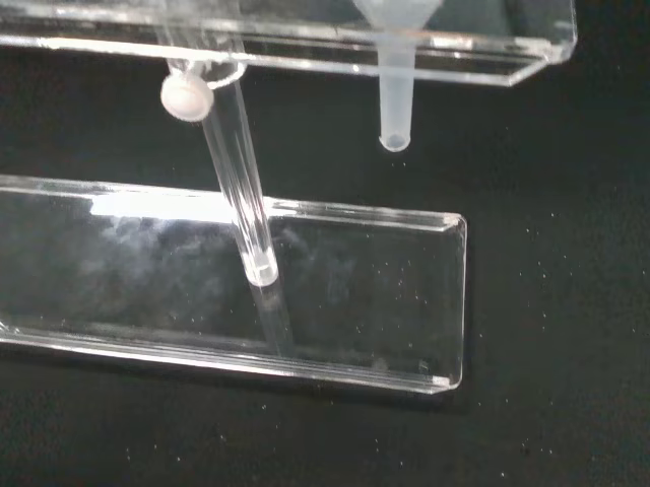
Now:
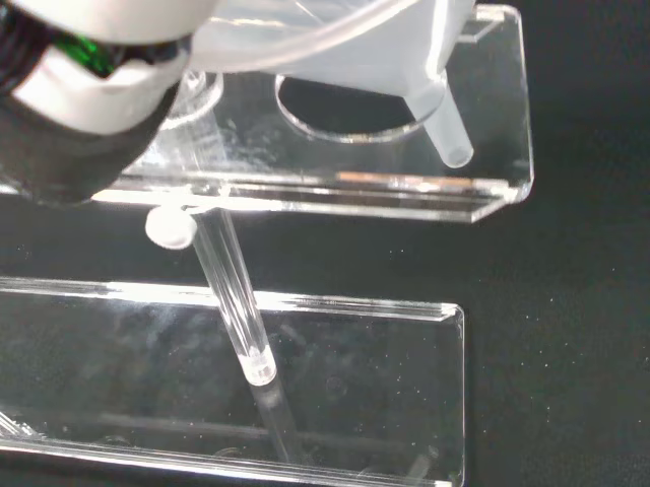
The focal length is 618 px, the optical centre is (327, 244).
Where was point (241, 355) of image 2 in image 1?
[244, 253]
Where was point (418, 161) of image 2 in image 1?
[456, 19]
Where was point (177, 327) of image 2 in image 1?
[177, 228]
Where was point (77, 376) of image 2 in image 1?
[75, 273]
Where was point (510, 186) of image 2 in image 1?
[552, 45]
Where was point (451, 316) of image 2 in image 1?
[453, 225]
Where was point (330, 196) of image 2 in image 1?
[361, 53]
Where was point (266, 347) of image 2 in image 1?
[269, 248]
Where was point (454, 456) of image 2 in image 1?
[451, 356]
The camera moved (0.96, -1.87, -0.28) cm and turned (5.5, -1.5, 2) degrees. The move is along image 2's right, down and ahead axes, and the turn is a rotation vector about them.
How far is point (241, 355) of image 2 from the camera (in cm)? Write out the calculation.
Same point in image 1: (244, 253)
Lens distortion: small
Corrected for the turn = (244, 253) rotated by (-5.5, 1.5, -2) degrees = (261, 315)
Parallax in y = 315 − 355 = -40 px
Pixels from centre = 315 − 244 = 71 px
Depth = (focal length × move down − pixels from centre × move ahead) ÷ parallax = (618 × (-1.87) − 71 × (-0.28)) ÷ (-40) = (-1155.66 − (-19.88)) ÷ (-40) = -1135.78 ÷ (-40) = 28.4 cm
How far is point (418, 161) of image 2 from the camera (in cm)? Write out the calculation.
Same point in image 1: (456, 19)
Lens distortion: small
Corrected for the turn = (456, 19) rotated by (-5.5, 1.5, -2) degrees = (462, 79)
Parallax in y = 79 − 161 = -82 px
Pixels from centre = 79 − 244 = -165 px
Depth = (focal length × move down − pixels from centre × move ahead) ÷ parallax = (618 × (-1.87) − (-165) × (-0.28)) ÷ (-82) = (-1155.66 − 46.2) ÷ (-82) = -1201.86 ÷ (-82) = 14.7 cm
